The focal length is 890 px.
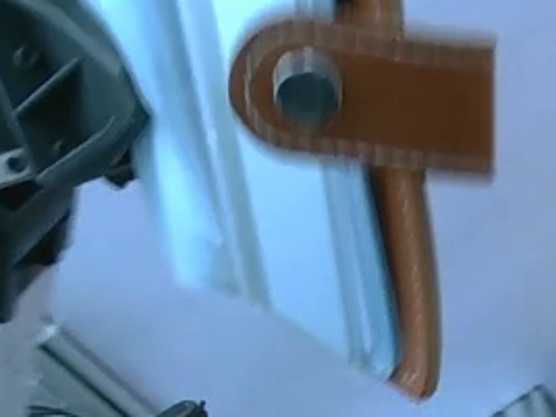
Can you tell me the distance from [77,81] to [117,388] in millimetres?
589

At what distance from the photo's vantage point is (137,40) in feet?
0.77

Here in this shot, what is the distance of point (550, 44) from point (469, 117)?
22.82 inches

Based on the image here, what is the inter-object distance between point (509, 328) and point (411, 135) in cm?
66.5

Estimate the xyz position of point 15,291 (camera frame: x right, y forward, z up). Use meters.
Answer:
(-0.120, 0.447, -0.040)

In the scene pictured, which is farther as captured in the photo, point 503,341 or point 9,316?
point 503,341

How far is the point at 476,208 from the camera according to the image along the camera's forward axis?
741 millimetres

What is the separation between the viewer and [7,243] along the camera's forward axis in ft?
1.39

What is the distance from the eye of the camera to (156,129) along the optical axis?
0.24 metres

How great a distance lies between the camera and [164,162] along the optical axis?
238 millimetres

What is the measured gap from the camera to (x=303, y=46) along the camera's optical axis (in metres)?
0.15

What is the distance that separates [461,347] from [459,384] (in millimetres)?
40

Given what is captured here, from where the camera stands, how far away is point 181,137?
0.746 ft

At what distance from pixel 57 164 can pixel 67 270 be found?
54.2 centimetres

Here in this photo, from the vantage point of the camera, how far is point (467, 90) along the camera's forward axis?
0.14 metres

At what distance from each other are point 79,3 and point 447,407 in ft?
2.10

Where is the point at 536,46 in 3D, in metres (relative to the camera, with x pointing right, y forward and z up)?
(0.201, 0.687, 0.126)

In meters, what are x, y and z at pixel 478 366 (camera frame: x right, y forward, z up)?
(0.183, 0.794, -0.144)

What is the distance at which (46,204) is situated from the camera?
1.406 feet
